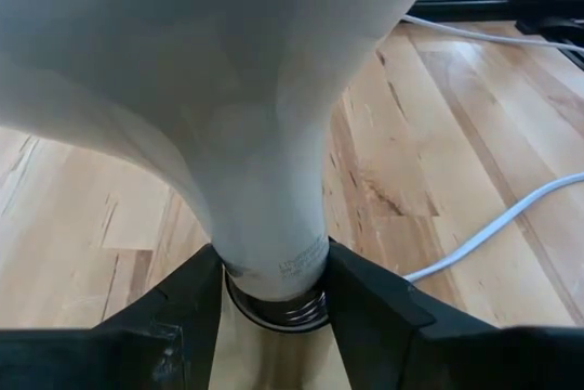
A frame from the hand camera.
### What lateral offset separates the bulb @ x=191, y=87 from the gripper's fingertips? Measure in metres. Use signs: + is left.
+0.019

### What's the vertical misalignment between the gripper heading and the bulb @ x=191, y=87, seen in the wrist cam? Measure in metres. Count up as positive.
+0.053

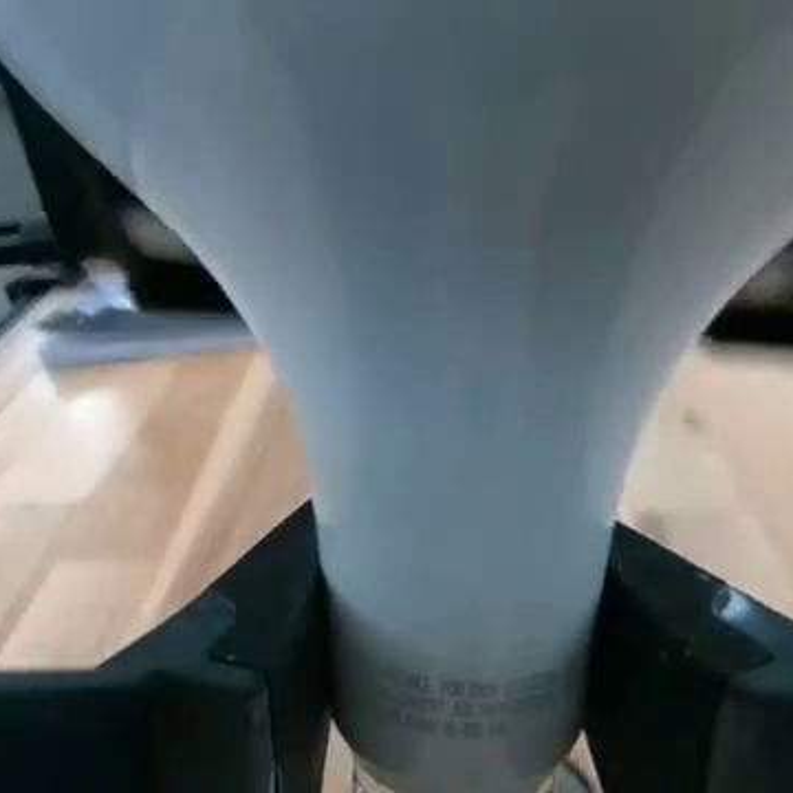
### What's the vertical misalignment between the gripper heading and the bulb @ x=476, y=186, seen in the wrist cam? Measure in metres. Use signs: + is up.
+0.052

